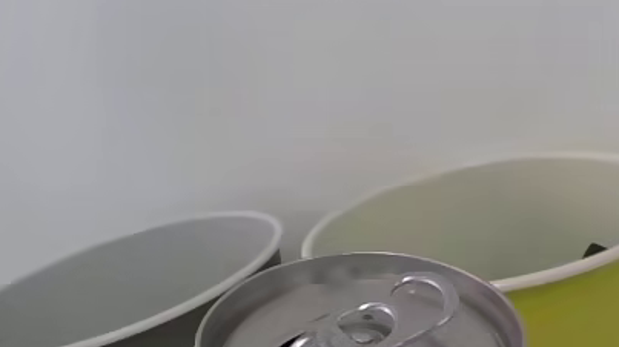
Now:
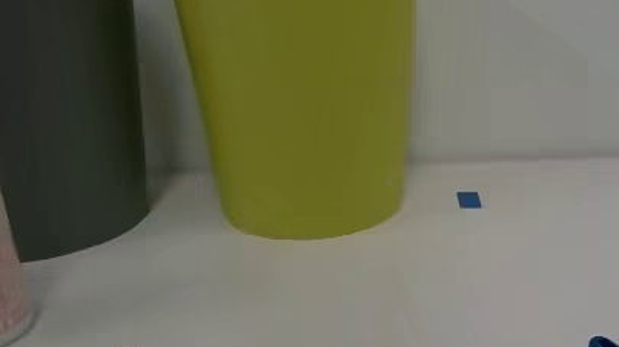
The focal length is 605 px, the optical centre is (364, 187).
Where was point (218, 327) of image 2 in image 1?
out of view
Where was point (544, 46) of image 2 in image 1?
out of view
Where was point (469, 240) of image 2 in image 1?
out of view
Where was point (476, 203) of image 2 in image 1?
out of view
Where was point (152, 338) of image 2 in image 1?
out of view
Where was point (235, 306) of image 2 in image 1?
out of view
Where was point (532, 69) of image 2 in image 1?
out of view
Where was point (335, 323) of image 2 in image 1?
out of view
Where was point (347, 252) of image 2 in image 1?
out of view
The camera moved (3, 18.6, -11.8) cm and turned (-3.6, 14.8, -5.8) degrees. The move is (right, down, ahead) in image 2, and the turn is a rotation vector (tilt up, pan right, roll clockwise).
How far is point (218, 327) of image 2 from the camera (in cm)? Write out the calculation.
In image 1: out of view, so can't triangulate
Depth ≈ 36.0 cm
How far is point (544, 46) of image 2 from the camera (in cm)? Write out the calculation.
In image 1: out of view, so can't triangulate
Depth ≈ 58.7 cm
